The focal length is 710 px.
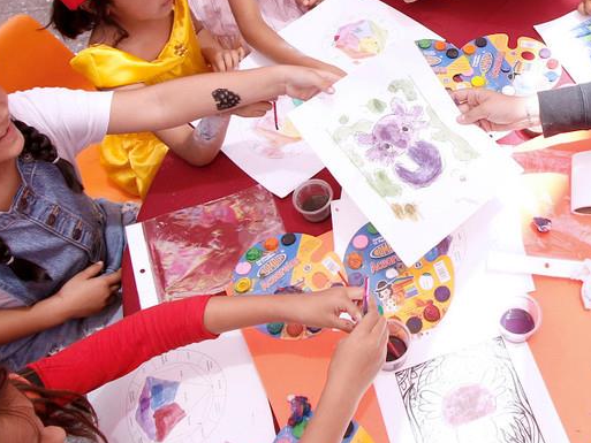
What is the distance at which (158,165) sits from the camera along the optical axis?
1.90 meters

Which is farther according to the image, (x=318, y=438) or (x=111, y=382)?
(x=111, y=382)

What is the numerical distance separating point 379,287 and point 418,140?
322 mm

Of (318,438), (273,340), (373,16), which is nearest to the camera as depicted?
(318,438)

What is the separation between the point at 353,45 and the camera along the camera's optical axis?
1757mm

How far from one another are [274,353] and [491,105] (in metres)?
0.66

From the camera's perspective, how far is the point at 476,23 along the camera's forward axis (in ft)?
5.60

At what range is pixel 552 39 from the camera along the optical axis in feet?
5.35

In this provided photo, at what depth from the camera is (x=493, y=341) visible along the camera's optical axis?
126 cm

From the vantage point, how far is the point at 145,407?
54.8 inches

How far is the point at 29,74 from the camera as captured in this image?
190cm

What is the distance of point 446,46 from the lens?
1.66 metres

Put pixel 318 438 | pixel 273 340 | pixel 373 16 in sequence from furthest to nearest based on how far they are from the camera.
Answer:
pixel 373 16 → pixel 273 340 → pixel 318 438

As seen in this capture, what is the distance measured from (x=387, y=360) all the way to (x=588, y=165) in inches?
22.8

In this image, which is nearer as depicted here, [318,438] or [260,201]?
[318,438]

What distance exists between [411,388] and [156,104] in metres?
0.86

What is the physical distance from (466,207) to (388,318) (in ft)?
0.86

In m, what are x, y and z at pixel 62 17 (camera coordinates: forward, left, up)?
(1.87, 0.54, 0.50)

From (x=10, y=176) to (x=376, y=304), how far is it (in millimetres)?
796

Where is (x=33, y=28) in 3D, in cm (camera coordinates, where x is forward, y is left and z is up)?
(191, 62, 48)

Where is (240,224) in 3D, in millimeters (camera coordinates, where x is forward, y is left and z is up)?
(1543, 102, -3)

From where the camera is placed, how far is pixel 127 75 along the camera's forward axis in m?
1.85

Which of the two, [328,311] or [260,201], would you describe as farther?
[260,201]
